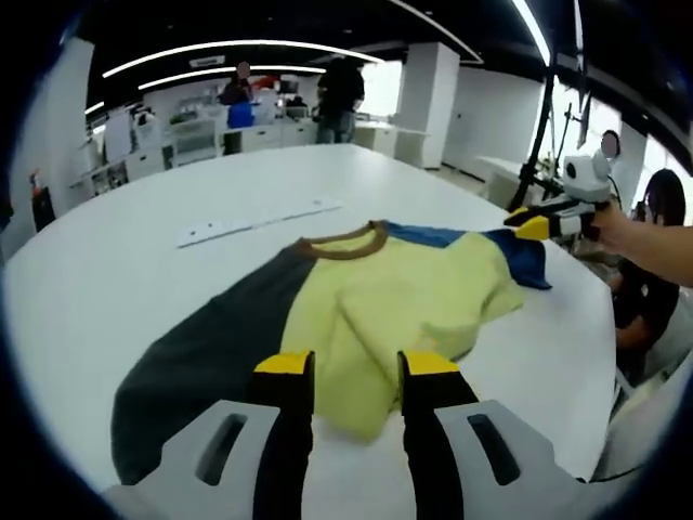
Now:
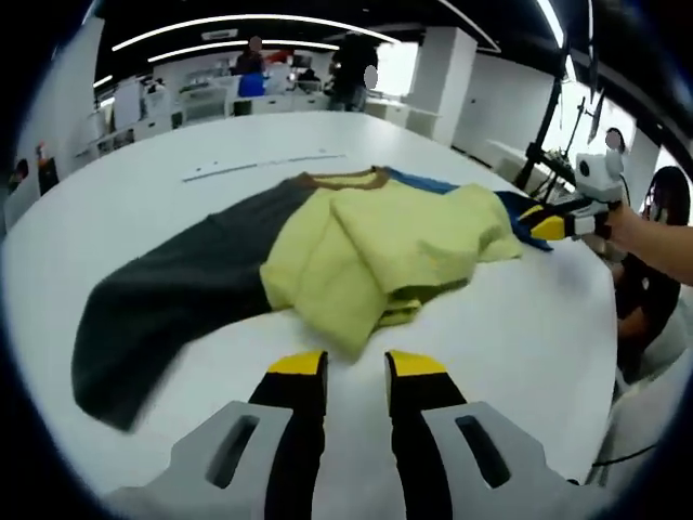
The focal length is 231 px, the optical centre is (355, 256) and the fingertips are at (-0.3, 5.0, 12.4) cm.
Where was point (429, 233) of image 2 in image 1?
[432, 305]
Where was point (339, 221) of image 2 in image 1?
[342, 303]
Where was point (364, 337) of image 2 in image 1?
[378, 425]
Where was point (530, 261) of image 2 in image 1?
[530, 306]
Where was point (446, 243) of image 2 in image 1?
[449, 317]
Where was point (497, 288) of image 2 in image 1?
[500, 344]
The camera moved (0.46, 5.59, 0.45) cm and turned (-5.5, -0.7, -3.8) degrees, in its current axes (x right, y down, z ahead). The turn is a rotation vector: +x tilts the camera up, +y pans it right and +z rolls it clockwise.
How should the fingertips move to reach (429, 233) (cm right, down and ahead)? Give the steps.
Match in image 1: (432, 305)
Lens distortion: too large to triangulate
Depth ≈ 19.8 cm
Right of the camera ≈ 6.6 cm
Down from the camera ≈ -2.1 cm
Offset = (right, down, depth) − fingertips = (6.6, -2.1, 19.8) − (-0.3, 5.0, 12.4) = (6.9, -7.1, 7.4) cm
Between the fingers? no
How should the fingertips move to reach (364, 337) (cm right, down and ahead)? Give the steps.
Match in image 1: (378, 425)
Lens distortion: too large to triangulate
Depth ≈ 13.4 cm
Right of the camera ≈ 0.5 cm
Down from the camera ≈ 4.9 cm
Offset = (right, down, depth) − fingertips = (0.5, 4.9, 13.4) − (-0.3, 5.0, 12.4) = (0.8, -0.1, 1.0) cm
Between the fingers? maybe
